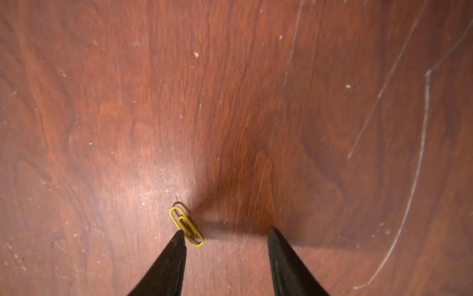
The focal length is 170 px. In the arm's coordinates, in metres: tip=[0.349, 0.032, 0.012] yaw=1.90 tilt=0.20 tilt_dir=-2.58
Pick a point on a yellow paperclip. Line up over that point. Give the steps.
Yellow paperclip: pixel (181, 225)
Where the gripper would land: (229, 236)
Offset right in the picture ≈ -0.029 m
Offset up in the picture ≈ 0.006 m
Picture right, in the arm's axes = (cos(yaw), sin(yaw)) = (cos(1.90), sin(1.90)) = (-0.323, 0.946)
Picture up, in the arm's axes = (-sin(yaw), cos(yaw)) = (-0.946, -0.323)
Move = offset right × picture right + offset up × picture up = -0.029 × (-0.323, 0.946) + 0.006 × (-0.946, -0.323) = (0.004, -0.029) m
Goal = tip + move = (0.349, 0.032) + (0.004, -0.029) = (0.353, 0.003) m
Length of the move = √(0.004² + (-0.029)²) = 0.029 m
Lined up already (within 0.02 m)? 0.029 ≥ 0.02, so no
